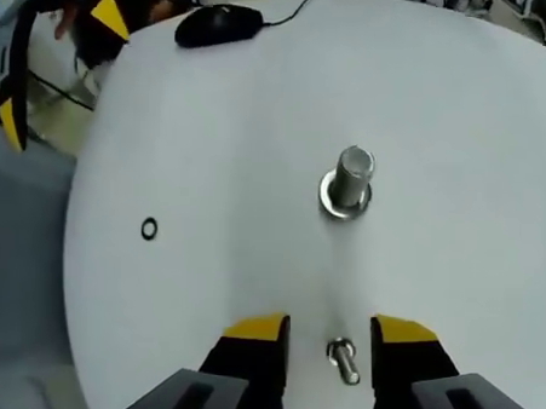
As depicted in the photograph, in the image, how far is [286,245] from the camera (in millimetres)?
179

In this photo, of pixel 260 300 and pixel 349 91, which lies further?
pixel 349 91

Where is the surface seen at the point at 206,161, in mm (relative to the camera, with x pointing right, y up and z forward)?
(-56, 35, 207)

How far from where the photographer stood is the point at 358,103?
20.5 cm

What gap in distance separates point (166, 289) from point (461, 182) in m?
0.256

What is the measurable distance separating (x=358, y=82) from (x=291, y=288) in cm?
18.9

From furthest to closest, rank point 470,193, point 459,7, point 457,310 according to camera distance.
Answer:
1. point 459,7
2. point 470,193
3. point 457,310

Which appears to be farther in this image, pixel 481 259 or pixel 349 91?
pixel 349 91

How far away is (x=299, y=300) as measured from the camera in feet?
0.547

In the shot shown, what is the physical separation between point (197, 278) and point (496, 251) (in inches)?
9.55

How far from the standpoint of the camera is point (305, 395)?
146 mm

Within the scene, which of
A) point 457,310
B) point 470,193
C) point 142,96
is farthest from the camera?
point 142,96

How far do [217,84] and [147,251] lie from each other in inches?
6.55

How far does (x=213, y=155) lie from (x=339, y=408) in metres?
0.220

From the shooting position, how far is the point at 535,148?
0.552ft

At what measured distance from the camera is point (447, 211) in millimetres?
168

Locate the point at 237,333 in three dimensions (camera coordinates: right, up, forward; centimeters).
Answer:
(-1.5, -4.8, 8.8)

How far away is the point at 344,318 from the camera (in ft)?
0.520

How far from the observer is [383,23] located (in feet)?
0.778

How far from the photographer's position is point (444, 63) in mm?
211

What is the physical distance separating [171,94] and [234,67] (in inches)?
2.80

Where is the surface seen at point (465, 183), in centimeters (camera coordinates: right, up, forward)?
(16.0, 1.9, 17.2)
